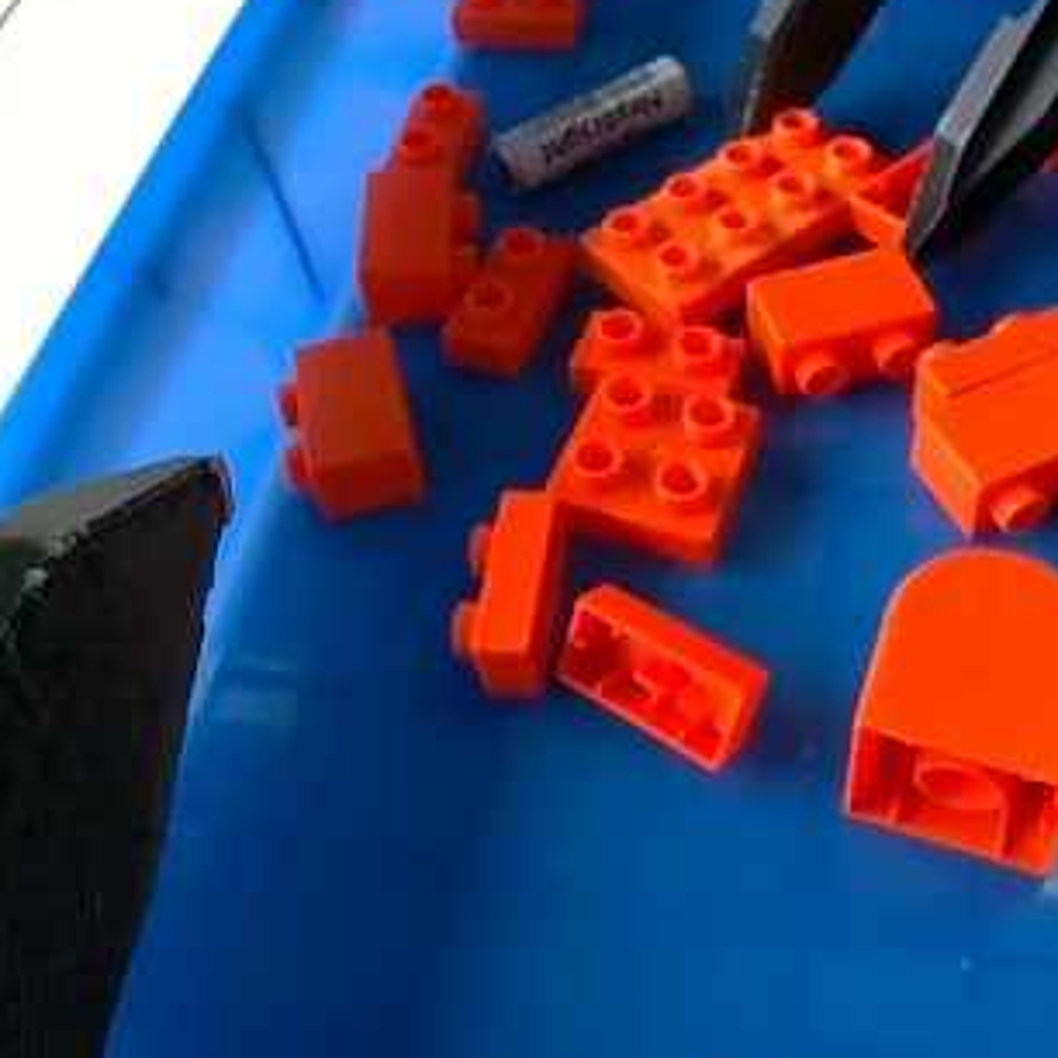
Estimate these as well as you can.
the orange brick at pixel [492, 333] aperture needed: 0.016 metres
